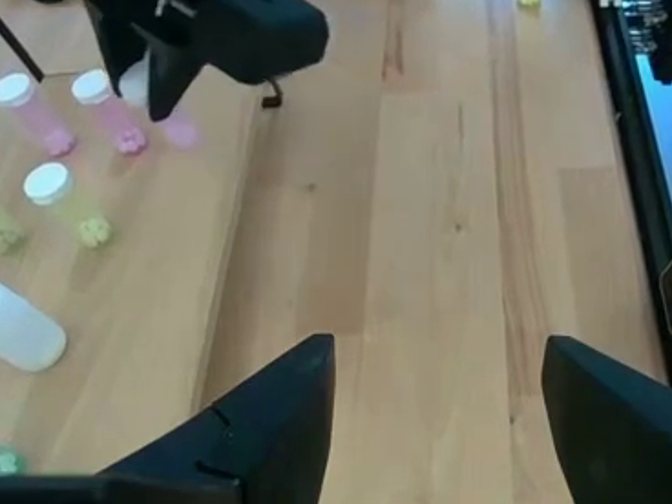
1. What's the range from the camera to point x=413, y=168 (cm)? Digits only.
46.5
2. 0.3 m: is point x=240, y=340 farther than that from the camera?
Yes
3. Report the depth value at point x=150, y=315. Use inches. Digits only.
15.0
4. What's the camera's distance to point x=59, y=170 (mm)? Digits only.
375
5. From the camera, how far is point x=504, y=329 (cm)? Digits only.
37.9
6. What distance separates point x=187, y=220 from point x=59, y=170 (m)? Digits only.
0.083
